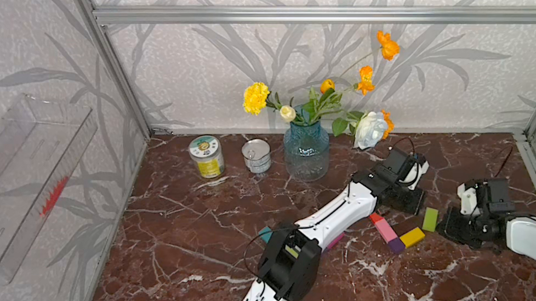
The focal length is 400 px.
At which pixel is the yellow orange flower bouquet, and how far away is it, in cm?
(368, 130), 85.3 cm
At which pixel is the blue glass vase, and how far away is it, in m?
(307, 147), 1.049 m
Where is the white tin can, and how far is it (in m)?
(257, 153), 1.105 m
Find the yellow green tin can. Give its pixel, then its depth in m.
(207, 151), 1.070 m
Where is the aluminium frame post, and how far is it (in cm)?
(119, 71), 106.8 cm
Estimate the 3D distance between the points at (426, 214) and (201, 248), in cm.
56.7
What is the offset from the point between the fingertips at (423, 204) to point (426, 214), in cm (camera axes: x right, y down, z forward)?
0.7, 2.5, -0.4
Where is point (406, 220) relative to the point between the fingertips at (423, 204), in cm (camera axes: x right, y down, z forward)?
-4.4, 4.1, 0.0
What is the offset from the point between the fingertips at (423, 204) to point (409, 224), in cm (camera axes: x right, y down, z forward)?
-3.8, 5.0, -0.7
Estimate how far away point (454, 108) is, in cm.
121.9
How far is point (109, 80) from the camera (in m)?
1.073
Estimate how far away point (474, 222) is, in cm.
82.5
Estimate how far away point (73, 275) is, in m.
0.928
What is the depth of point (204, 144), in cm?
108.7
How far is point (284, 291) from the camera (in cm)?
69.1
